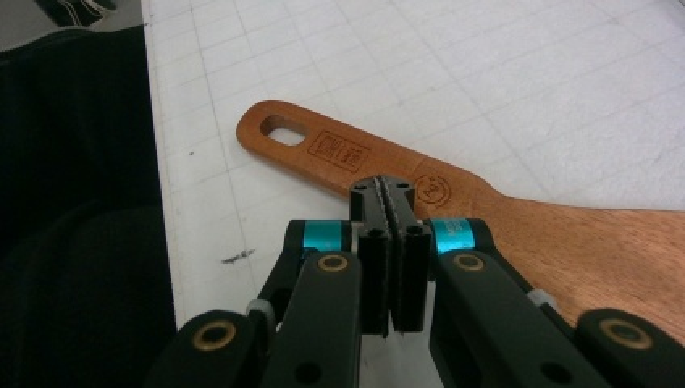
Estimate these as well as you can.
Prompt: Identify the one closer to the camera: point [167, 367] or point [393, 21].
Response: Point [167, 367]

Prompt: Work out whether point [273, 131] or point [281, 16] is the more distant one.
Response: Point [281, 16]

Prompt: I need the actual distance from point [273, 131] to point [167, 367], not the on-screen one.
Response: 104 millimetres

